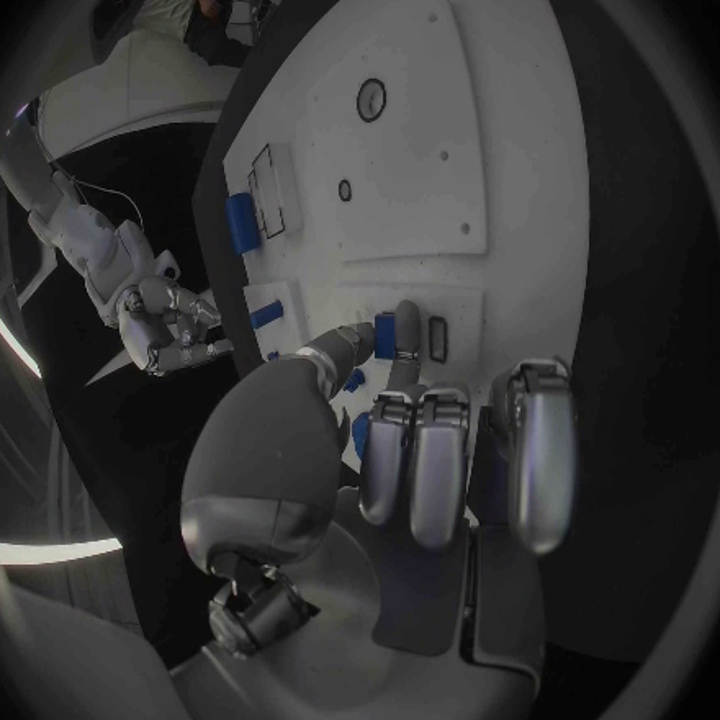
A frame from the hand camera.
At what distance from the camera does the point at (449, 175) appear? ~8.6 cm.
The point at (195, 423) is how far from the camera? ~103.4 cm.
Please tell me whether the point at (509, 184) or the point at (375, 149) is farther from the camera. The point at (375, 149).
How far off is the point at (246, 200) from whoever took this picture? ~20.9 cm.
Is the point at (279, 321) in front of the point at (503, 269), as seen from the camera? No.
How far does the point at (195, 423) sit from the point at (246, 200)? ~123.6 cm.
